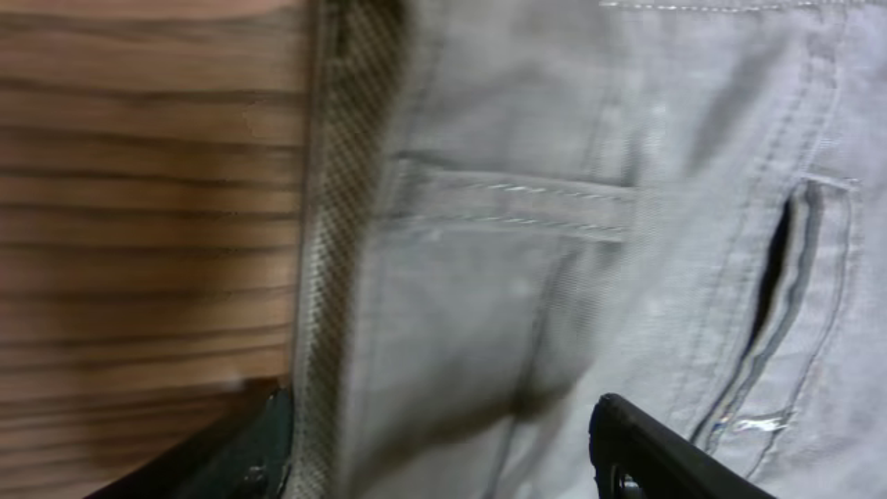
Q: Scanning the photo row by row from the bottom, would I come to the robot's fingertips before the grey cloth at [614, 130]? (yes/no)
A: yes
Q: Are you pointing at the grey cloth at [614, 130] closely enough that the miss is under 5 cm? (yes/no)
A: no
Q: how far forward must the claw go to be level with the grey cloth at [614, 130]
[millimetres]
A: 44 mm
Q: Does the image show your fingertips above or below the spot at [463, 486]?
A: above
